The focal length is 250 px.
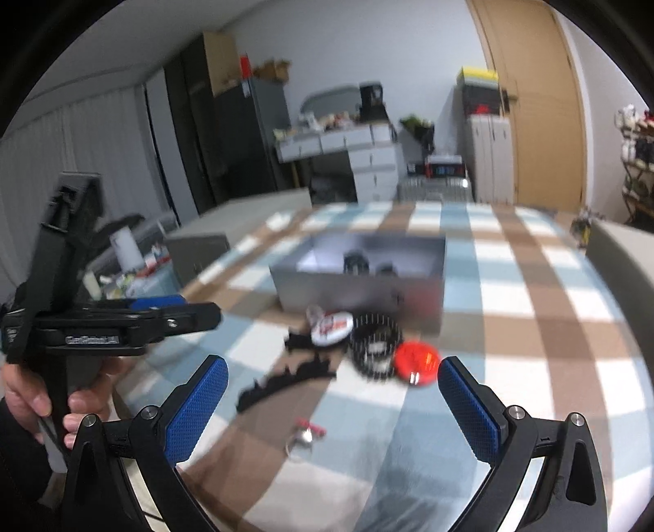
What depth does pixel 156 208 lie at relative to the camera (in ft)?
8.628

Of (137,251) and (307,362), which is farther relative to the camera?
(137,251)

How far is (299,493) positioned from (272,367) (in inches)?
4.97

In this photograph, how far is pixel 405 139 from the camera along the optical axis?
1.745 m

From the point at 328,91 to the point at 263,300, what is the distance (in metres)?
2.176

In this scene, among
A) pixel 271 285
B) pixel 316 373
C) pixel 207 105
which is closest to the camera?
pixel 316 373

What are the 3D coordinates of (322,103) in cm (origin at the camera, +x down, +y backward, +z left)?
(-158.3, -179.1, 10.7)

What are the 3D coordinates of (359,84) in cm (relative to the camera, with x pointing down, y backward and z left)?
(-169.9, -163.5, -21.5)

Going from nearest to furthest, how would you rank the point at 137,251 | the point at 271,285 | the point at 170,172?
the point at 271,285
the point at 137,251
the point at 170,172

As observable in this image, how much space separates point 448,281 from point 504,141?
1.519 m

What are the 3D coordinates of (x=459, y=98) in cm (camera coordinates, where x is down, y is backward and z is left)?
(-147.8, -140.8, -98.9)

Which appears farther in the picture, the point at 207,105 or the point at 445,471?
the point at 207,105

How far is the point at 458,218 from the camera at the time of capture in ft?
1.542

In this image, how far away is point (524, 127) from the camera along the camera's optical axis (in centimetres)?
129.1

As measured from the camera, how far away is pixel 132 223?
1.703 meters

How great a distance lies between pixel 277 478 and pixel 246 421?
0.196 feet

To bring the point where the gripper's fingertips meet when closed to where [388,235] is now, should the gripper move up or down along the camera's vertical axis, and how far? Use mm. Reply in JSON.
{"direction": "up", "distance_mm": 95}

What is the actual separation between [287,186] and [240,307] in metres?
1.989

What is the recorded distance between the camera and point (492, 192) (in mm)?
1335

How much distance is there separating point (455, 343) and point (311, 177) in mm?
2232

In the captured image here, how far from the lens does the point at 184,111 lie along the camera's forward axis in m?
1.892

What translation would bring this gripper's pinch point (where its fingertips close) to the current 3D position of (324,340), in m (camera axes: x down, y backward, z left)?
(0.013, -0.089, 0.010)

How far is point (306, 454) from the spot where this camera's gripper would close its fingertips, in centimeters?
8.7

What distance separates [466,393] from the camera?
77 millimetres

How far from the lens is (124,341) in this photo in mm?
93

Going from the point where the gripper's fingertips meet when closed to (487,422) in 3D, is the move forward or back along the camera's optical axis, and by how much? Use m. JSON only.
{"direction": "back", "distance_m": 0.069}

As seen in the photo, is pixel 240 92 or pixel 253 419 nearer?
pixel 253 419
